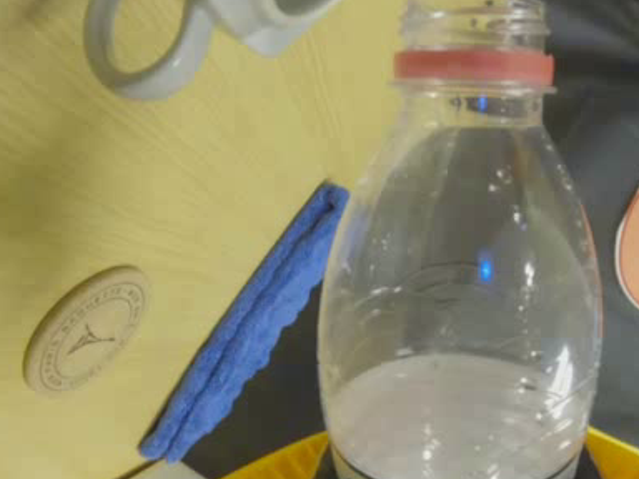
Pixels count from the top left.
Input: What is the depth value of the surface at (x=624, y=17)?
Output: Approx. 33.7 inches
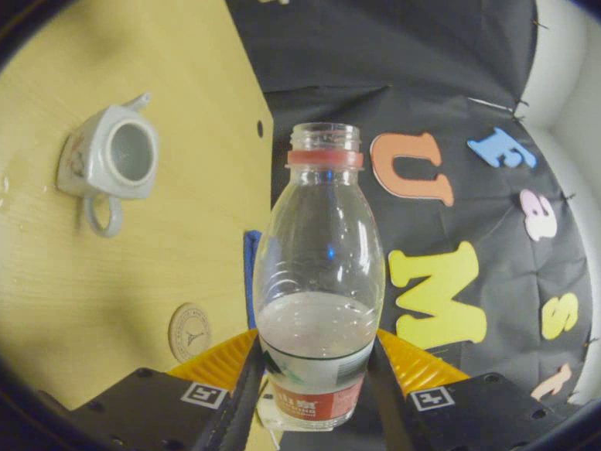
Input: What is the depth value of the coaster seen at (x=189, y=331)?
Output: Approx. 11.8 inches
